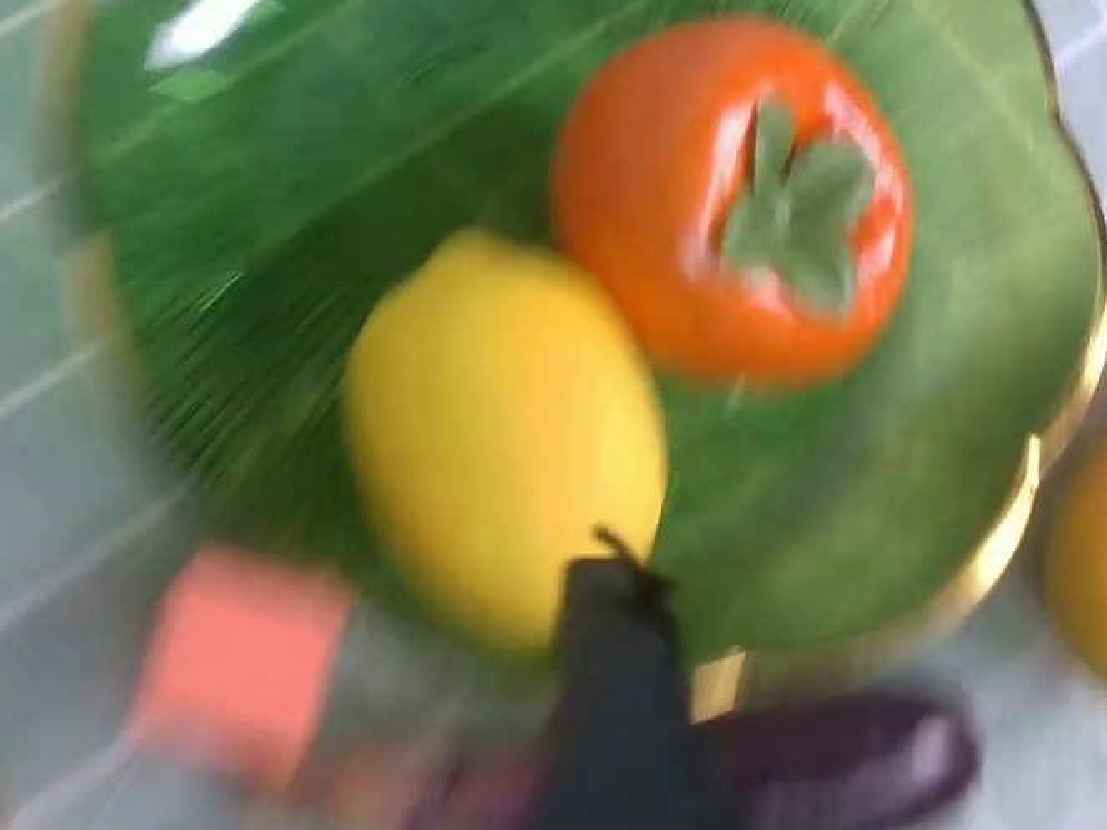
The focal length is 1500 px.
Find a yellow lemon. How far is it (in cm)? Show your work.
Position in the image: (505, 423)
Edge pixels: (383, 545), (624, 327)
Size in the image = sqrt((624 - 383)^2 + (545 - 327)^2) = 325 px
Actual size: about 6.8 cm
Distance from the camera = focal length * actual size / size in the image = 1500 * 6.8 / 325 = 31.4 cm
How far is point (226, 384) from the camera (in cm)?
34.1
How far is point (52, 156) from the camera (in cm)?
34.2
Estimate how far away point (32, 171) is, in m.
0.341
